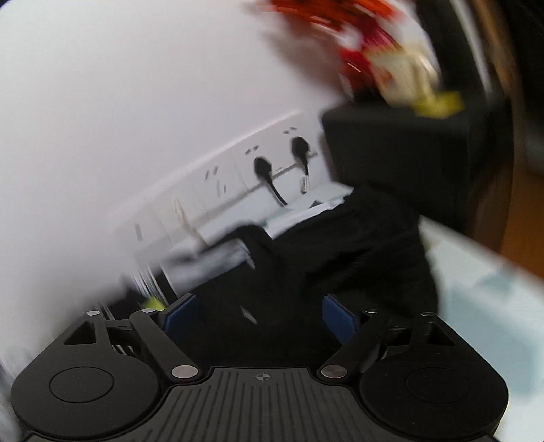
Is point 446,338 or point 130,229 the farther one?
point 130,229

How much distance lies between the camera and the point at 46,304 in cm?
41.8

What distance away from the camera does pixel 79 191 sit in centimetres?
38.0

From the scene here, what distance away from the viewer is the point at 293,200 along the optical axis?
1.785 ft

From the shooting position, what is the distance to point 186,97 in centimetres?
39.2

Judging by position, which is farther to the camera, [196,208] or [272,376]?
[196,208]

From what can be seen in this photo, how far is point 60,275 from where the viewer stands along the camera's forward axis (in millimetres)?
416

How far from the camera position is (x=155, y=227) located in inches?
18.30

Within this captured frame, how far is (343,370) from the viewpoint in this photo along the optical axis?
57 millimetres

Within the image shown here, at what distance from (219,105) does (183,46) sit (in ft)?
0.454

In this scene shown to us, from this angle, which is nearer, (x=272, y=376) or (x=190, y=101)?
(x=272, y=376)

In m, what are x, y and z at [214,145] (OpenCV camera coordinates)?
(-0.082, -0.171, 0.447)

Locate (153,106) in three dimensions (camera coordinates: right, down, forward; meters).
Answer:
(-0.184, -0.231, 0.378)

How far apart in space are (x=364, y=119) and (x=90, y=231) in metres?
0.524

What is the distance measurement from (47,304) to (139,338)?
0.575m

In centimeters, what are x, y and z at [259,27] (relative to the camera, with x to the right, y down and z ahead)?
(0.3, -41.0, 37.2)

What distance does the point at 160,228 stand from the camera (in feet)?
1.541

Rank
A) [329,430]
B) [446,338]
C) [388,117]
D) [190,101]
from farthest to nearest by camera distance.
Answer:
1. [190,101]
2. [388,117]
3. [446,338]
4. [329,430]

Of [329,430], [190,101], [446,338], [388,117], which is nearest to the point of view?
[329,430]

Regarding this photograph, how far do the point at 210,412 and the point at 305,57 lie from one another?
1.880ft

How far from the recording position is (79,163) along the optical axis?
362 millimetres

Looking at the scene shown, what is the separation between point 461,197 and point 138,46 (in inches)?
22.17

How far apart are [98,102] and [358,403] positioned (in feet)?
1.637
